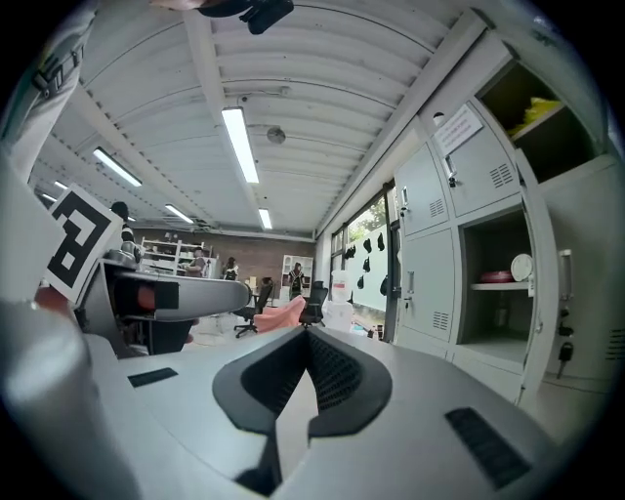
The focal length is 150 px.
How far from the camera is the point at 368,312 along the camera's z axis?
2232 millimetres

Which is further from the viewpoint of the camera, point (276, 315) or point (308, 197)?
point (308, 197)

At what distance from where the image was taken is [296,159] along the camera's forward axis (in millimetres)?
1992

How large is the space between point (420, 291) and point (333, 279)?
1594 millimetres

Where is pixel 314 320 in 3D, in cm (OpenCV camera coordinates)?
(11.5, 117.7, 247.4)

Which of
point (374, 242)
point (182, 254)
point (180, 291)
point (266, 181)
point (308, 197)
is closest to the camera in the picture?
point (180, 291)

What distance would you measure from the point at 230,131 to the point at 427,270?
77.28 inches

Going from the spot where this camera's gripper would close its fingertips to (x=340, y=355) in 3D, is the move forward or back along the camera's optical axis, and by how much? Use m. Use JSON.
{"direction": "back", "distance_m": 0.035}

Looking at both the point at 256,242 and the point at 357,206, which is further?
the point at 256,242

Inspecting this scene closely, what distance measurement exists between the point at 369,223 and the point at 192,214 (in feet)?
16.001

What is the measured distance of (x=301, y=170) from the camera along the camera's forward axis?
2.233m

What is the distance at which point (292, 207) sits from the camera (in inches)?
139.44

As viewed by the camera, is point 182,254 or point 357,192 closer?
point 357,192

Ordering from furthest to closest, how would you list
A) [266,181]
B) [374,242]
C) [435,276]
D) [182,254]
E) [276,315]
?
1. [182,254]
2. [266,181]
3. [374,242]
4. [276,315]
5. [435,276]

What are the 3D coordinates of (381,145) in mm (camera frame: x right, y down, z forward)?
(857, -1290, 1391)

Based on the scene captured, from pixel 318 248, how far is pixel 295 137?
3.287 m

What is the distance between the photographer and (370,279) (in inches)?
88.63

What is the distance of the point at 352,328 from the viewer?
2.152 m

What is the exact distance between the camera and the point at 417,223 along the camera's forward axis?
59.3 cm

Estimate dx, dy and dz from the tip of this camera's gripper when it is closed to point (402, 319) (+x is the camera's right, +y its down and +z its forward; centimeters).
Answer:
(46.9, 26.7, 50.7)

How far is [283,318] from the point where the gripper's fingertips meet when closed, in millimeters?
1946

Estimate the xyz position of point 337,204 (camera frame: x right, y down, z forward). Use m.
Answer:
(0.609, -1.052, 2.973)

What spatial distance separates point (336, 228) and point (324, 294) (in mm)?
1973

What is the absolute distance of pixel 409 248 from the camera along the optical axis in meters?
0.637

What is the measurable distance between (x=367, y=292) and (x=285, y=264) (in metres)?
2.746

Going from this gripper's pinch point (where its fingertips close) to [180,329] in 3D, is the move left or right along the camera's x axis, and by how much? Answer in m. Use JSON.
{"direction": "left", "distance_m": 0.143}

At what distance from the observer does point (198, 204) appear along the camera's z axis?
3282 millimetres
